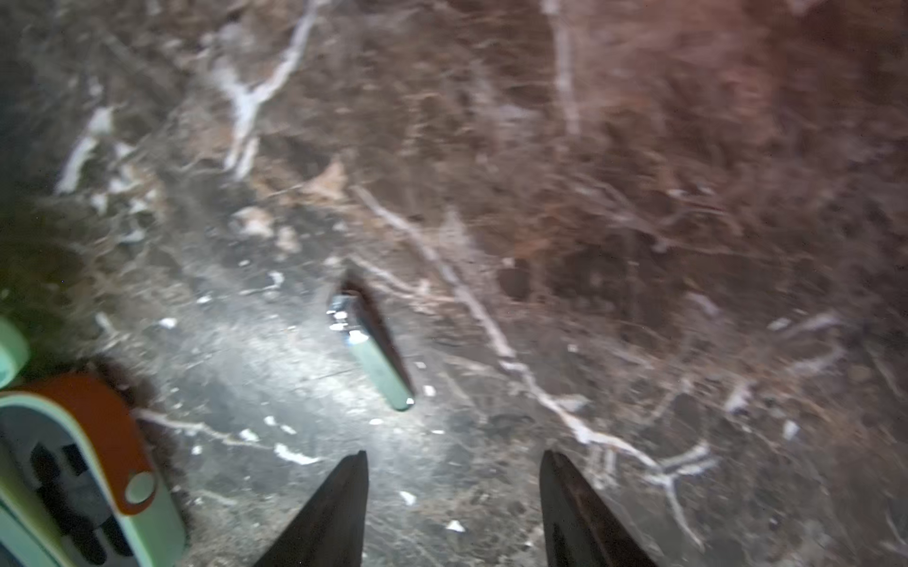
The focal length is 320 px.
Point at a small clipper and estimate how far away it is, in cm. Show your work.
Position in the image: (354, 322)
Opposite edges: (334, 295), (411, 405)
Apparent size = √((411 − 334)² + (405 − 295)²) = 134 px
True size ≈ 5.7 cm
Distance from the camera = focal length × true size / apparent size = 320 × 5.7 / 134 = 13.6 cm
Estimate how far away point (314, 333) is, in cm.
14.2
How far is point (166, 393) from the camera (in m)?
0.148
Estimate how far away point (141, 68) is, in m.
0.122
